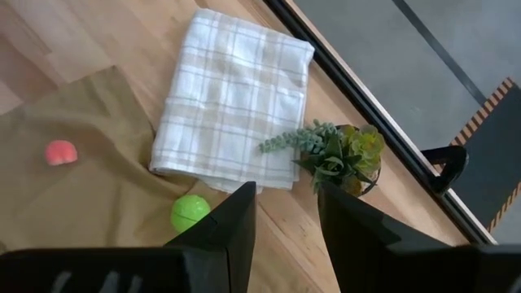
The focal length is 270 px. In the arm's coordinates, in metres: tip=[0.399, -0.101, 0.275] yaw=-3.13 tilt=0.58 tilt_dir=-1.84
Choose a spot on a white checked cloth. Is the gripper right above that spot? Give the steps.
White checked cloth: at (236, 102)
Where the gripper would land: (237, 196)
Offset right in the image ≈ -0.005 m
Offset up in the image ≈ 0.135 m
Image right, in the arm's axes = (cos(yaw), sin(yaw)) = (cos(-3.13), sin(-3.13)) = (-1.000, -0.012)
Image up, in the arm's axes = (-sin(yaw), cos(yaw)) = (0.012, -1.000)
Move = offset right · image right + offset up · image up = -0.005 · (-1.000, -0.012) + 0.135 · (0.012, -1.000) = (0.007, -0.135) m
New position = tip + move = (0.399, -0.101) + (0.007, -0.135) = (0.406, -0.236) m
Distance to move = √(0.007² + (-0.135)²) = 0.135 m
Lined up (within 0.02 m)? 0.135 ≥ 0.02, so no
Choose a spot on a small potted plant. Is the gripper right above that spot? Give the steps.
Small potted plant: at (340, 150)
Where the gripper would land: (237, 196)
Offset right in the image ≈ 0.120 m
Offset up in the image ≈ 0.056 m
Image right, in the arm's axes = (cos(yaw), sin(yaw)) = (cos(-3.13), sin(-3.13)) = (-1.000, -0.012)
Image up, in the arm's axes = (-sin(yaw), cos(yaw)) = (0.012, -1.000)
Move = offset right · image right + offset up · image up = 0.120 · (-1.000, -0.012) + 0.056 · (0.012, -1.000) = (-0.119, -0.057) m
New position = tip + move = (0.399, -0.101) + (-0.119, -0.057) = (0.280, -0.158) m
Distance to move = √((-0.119)² + (-0.057)²) = 0.132 m
Lined up (within 0.02 m)? 0.132 ≥ 0.02, so no
